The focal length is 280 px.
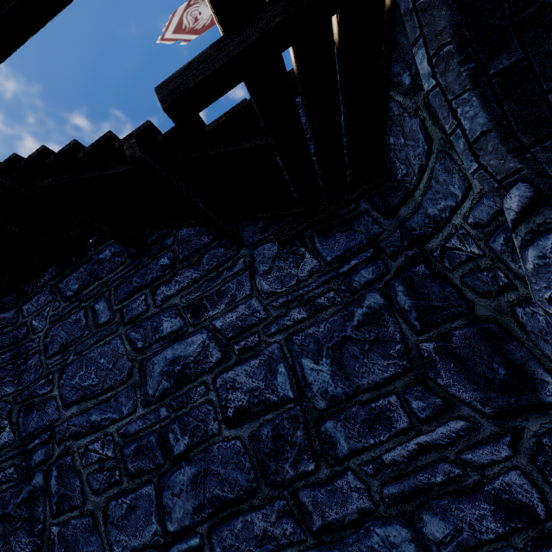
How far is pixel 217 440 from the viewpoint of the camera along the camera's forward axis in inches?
115

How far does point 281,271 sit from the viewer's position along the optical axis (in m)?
3.20

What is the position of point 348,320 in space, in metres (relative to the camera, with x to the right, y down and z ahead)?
(0.74, 0.46, 2.83)

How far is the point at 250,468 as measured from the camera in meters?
2.76

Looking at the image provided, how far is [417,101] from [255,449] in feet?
10.6

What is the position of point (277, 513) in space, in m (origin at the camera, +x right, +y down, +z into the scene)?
(0.01, 2.23, 2.59)

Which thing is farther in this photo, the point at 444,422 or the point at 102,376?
the point at 102,376

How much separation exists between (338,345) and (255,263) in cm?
133

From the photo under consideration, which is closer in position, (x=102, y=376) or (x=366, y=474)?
(x=366, y=474)

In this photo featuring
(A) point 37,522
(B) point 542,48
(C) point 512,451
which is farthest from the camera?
(A) point 37,522

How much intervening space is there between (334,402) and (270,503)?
1124 millimetres

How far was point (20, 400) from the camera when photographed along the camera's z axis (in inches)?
155

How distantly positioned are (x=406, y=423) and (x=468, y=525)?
791 mm

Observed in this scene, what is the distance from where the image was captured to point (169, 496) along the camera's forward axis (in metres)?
2.94

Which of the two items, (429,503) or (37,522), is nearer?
(429,503)

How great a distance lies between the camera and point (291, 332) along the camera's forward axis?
298 centimetres

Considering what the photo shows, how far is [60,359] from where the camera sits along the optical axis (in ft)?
12.8

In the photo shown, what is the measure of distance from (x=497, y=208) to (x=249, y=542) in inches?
135

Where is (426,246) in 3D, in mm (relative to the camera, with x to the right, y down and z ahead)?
(1418, -280, 2600)

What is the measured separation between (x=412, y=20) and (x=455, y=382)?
2587 mm

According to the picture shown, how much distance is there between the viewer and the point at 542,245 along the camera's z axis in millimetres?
1191

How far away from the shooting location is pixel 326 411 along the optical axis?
2676mm

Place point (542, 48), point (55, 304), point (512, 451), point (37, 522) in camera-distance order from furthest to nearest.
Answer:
point (55, 304), point (37, 522), point (512, 451), point (542, 48)
